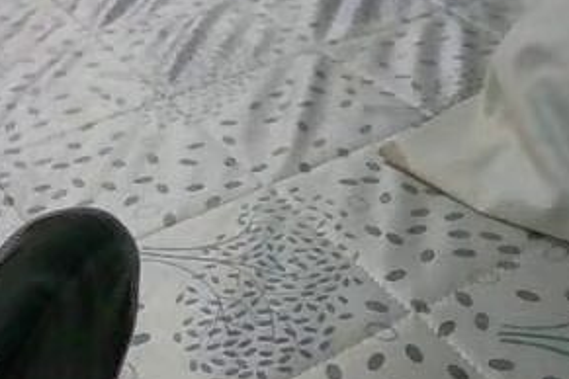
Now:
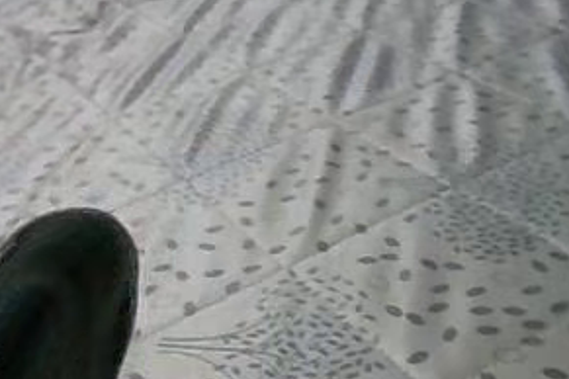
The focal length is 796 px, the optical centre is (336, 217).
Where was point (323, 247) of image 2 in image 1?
[305, 168]
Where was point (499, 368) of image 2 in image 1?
[474, 288]
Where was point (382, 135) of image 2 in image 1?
[366, 65]
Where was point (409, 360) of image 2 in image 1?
[387, 277]
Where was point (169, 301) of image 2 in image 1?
[149, 212]
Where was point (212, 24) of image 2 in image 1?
out of view
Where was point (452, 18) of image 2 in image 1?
out of view
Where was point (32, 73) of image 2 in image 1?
out of view
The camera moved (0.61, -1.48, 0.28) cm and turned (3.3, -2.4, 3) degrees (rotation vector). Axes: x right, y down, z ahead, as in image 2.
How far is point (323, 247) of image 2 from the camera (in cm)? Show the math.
Same point in image 1: (305, 168)
Lens distortion: small
Without the rotation = (305, 168) rotated by (-3.3, 2.4, -3) degrees = (337, 215)
Disparity in y = 215 - 247 = -32 px
Pixels from centre = 215 - 217 = -2 px
Depth = (focal length * move down - pixels from centre * move ahead) / disparity = (796 * (-1.48) - (-2) * 0.28) / (-32) = (-1178.08 - (-0.56)) / (-32) = -1177.52 / (-32) = 36.8 cm
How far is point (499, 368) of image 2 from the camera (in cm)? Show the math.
Same point in image 1: (474, 288)
Lens distortion: small
Without the rotation = (474, 288) rotated by (-3.3, 2.4, -3) degrees = (514, 327)
Disparity in y = 327 - 368 = -41 px
Pixels from centre = 327 - 217 = 110 px
Depth = (focal length * move down - pixels from centre * move ahead) / disparity = (796 * (-1.48) - 110 * 0.28) / (-41) = (-1178.08 - 30.8) / (-41) = -1208.88 / (-41) = 29.5 cm
